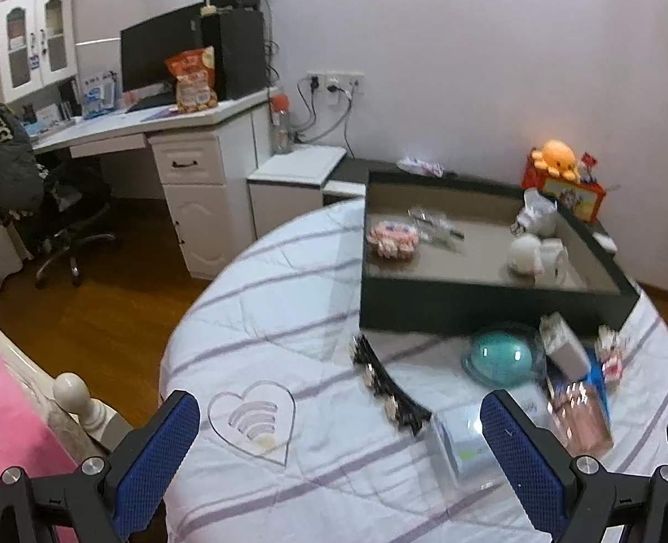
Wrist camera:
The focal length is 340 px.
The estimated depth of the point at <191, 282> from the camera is one hundred forty-three centimetres.
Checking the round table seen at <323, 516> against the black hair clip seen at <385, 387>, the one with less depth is the round table.
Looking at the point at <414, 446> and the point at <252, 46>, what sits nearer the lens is the point at <414, 446>.
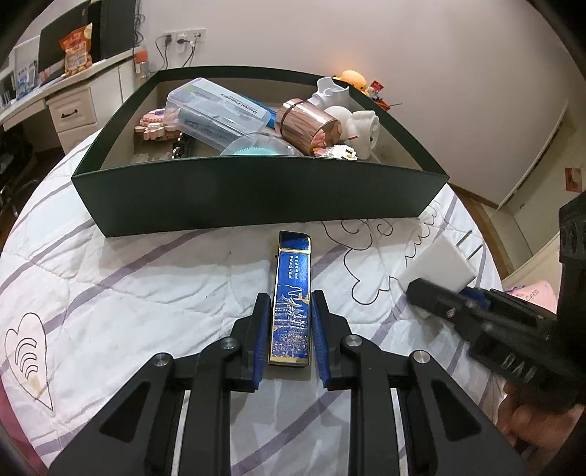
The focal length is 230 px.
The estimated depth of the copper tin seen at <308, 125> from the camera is eighteen centimetres.
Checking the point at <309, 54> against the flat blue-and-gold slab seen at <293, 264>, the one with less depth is the flat blue-and-gold slab seen at <293, 264>.
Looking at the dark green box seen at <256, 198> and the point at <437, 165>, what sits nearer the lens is the dark green box seen at <256, 198>.
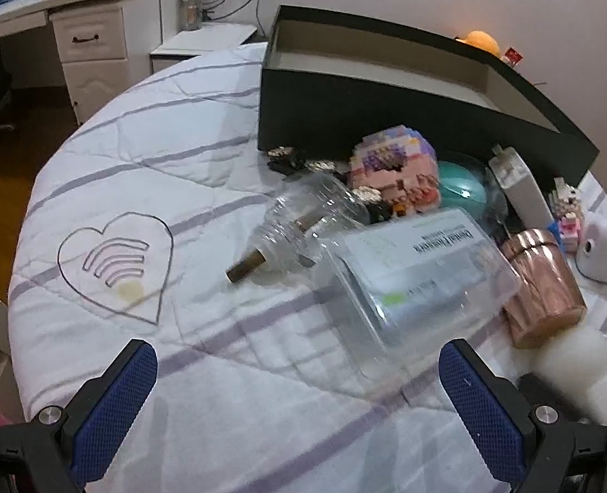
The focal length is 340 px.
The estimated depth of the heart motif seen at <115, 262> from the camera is fifteen centimetres.
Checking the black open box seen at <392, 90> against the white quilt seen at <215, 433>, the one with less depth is the white quilt.
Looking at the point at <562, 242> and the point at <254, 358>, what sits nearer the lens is the point at <254, 358>.
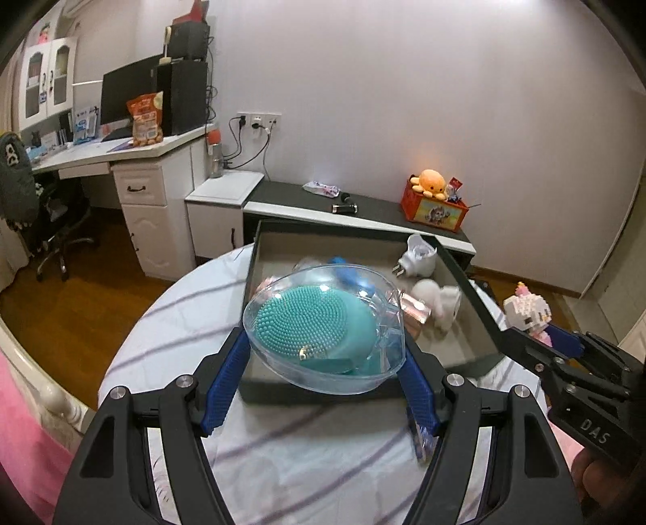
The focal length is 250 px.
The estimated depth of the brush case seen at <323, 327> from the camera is nine centimetres.
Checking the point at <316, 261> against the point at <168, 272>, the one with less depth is the point at <316, 261>.
